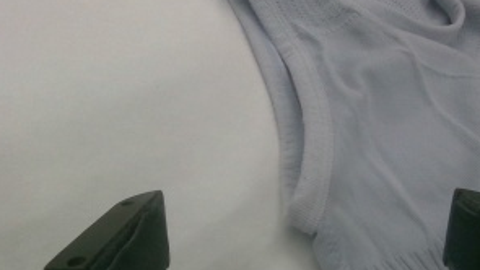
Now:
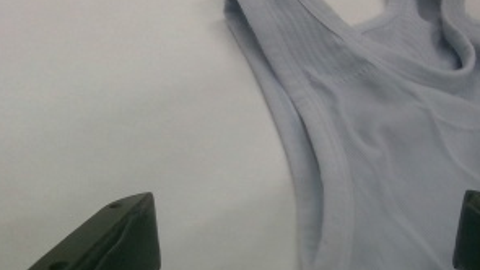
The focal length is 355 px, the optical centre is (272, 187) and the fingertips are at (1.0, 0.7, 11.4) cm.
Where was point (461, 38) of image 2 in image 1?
out of view
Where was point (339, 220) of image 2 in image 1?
[318, 158]
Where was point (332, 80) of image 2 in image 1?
[319, 31]
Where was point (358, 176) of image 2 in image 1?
[339, 118]
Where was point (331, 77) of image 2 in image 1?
[318, 28]
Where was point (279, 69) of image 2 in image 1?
[268, 22]
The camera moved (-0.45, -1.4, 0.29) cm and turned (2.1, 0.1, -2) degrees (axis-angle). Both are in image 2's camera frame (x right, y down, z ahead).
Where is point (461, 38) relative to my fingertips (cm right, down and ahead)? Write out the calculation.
Same point in image 1: out of view, so can't triangulate
Depth by eye ≈ 26.4 cm
Right of the camera ≈ 14.3 cm
Down from the camera ≈ -11.2 cm
Offset = (right, down, depth) - fingertips = (14.3, -11.2, 26.4) - (1.0, 0.7, 11.4) = (13.3, -11.9, 15.0) cm
Between the fingers? no
